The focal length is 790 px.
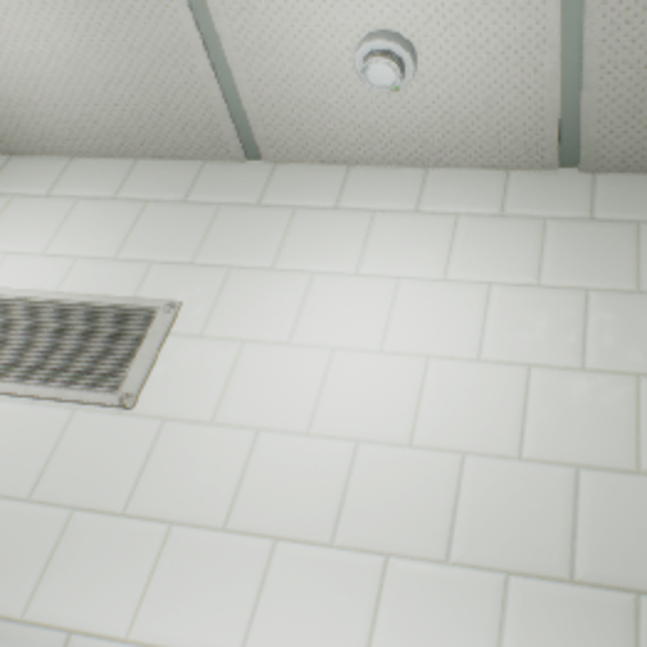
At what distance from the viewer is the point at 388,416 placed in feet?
6.22

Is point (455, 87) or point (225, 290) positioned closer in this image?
point (455, 87)

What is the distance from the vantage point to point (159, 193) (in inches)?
101

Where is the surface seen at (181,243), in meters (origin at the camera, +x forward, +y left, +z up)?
(2.41, 0.41, 0.25)

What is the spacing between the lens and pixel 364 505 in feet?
5.83

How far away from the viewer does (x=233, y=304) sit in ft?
7.26

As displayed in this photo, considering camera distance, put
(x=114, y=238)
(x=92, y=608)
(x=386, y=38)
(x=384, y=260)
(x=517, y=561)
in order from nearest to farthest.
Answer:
(x=517, y=561) → (x=92, y=608) → (x=386, y=38) → (x=384, y=260) → (x=114, y=238)

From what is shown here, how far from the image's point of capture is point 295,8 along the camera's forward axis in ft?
6.71

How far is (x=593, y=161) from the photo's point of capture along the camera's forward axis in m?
2.19

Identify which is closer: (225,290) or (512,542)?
(512,542)

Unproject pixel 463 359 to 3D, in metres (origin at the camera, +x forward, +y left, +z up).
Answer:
(1.94, -0.35, -0.08)

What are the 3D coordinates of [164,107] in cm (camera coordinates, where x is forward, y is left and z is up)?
(248, 49, 69)

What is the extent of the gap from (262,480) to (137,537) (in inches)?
11.7

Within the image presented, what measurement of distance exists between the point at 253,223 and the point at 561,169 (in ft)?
3.08

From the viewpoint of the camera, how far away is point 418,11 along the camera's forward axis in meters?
1.95

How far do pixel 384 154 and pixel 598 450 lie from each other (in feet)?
3.68

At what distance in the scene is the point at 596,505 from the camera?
1654 mm

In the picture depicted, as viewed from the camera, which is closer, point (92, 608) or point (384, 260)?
point (92, 608)

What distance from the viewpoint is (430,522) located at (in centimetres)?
172

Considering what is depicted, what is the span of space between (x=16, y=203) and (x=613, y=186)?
75.1 inches

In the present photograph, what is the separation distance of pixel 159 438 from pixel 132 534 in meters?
0.24

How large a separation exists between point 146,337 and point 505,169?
1.13 meters

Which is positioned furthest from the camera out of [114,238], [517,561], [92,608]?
[114,238]
